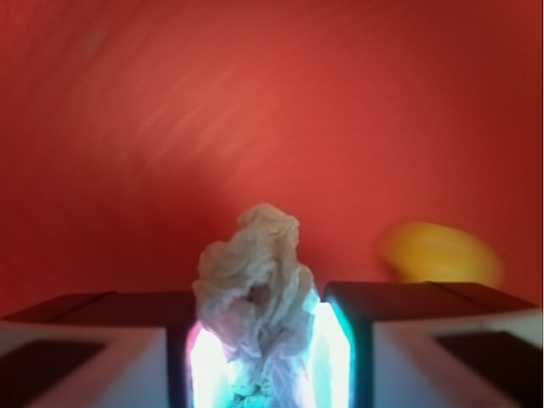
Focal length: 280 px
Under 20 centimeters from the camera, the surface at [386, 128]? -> Yep
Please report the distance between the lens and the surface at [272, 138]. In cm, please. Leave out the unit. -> 11
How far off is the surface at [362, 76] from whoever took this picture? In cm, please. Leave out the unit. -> 11
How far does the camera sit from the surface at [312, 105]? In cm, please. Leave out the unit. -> 11
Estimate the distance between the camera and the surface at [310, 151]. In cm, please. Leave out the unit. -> 11
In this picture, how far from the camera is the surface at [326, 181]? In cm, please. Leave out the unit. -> 11
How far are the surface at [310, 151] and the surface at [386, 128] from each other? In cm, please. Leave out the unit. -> 3
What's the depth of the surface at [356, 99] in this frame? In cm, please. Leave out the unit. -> 11
